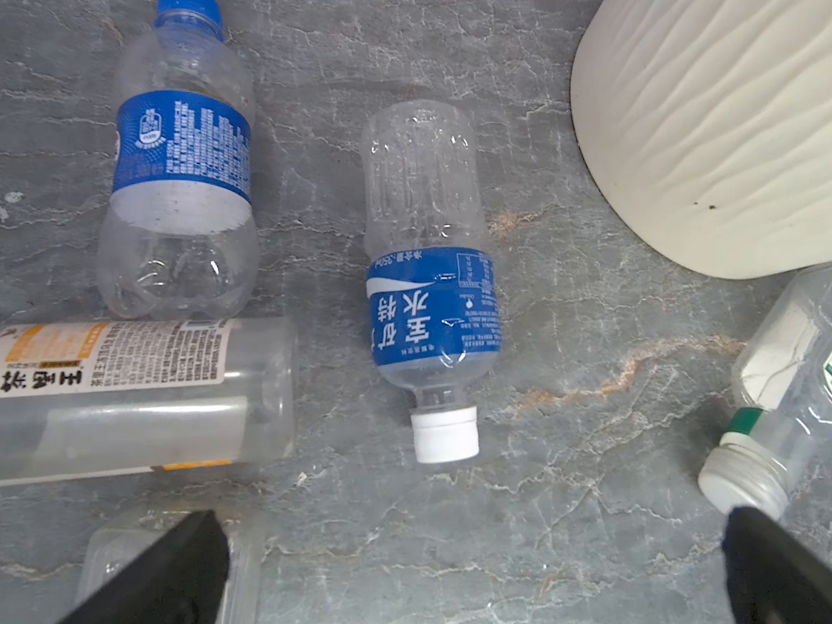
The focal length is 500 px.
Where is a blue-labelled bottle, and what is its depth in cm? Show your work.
Pixel: (436, 335)
Edges: (417, 100), (445, 461)
Apparent span = √((445 − 417)² + (461 − 100)²) = 362 px
True span ≈ 16.1 cm
Distance from the camera = focal length × true span ÷ apparent span = 500 × 16.1 ÷ 362 = 22.2 cm
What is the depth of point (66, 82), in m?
0.267
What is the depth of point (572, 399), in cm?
29.4
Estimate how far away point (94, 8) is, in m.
0.281
